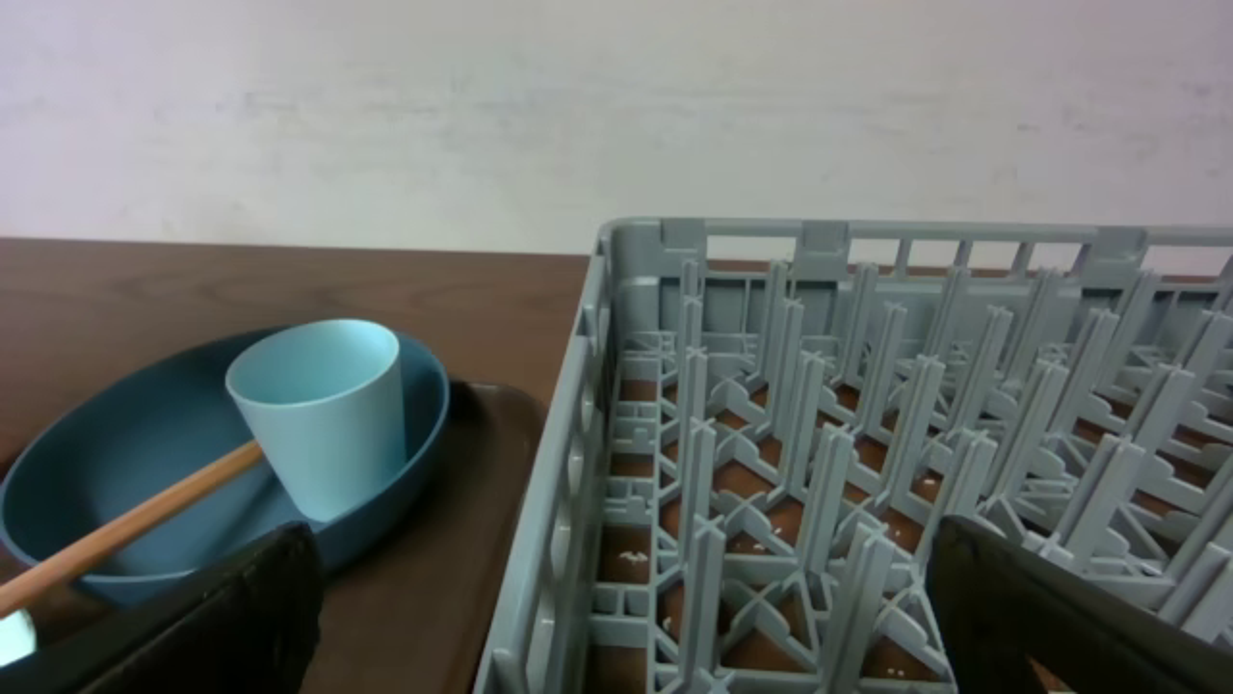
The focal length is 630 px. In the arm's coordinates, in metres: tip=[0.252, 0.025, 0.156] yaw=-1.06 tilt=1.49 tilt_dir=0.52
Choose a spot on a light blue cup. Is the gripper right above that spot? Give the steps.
Light blue cup: pixel (314, 382)
Going straight down, the gripper lands: below the image
Error right in the image ≈ -0.157 m
Error up in the image ≈ 0.201 m
Image right, in the arm's axes = (cos(yaw), sin(yaw)) = (cos(-1.06), sin(-1.06)) = (0.489, -0.872)
Image up, in the arm's axes = (-sin(yaw), cos(yaw)) = (0.872, 0.489)
Move = error right * image right + error up * image up = -0.157 * (0.489, -0.872) + 0.201 * (0.872, 0.489) = (0.098, 0.235) m
New position = tip + move = (0.252, 0.025) + (0.098, 0.235) = (0.350, 0.260) m
Distance to move = sqrt(0.098^2 + 0.235^2) = 0.255 m
Lined up (within 0.02 m)? 0.255 >= 0.02, so no
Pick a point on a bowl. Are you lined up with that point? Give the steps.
Bowl: pixel (147, 432)
Going straight down, the gripper lands: below the image
Error right in the image ≈ -0.264 m
Error up in the image ≈ 0.208 m
Image right, in the arm's axes = (cos(yaw), sin(yaw)) = (cos(-1.06), sin(-1.06)) = (0.489, -0.872)
Image up, in the arm's axes = (-sin(yaw), cos(yaw)) = (0.872, 0.489)
Move = error right * image right + error up * image up = -0.264 * (0.489, -0.872) + 0.208 * (0.872, 0.489) = (0.052, 0.332) m
New position = tip + move = (0.252, 0.025) + (0.052, 0.332) = (0.304, 0.357) m
Distance to move = sqrt(0.052^2 + 0.332^2) = 0.336 m
Lined up (within 0.02 m)? 0.336 >= 0.02, so no
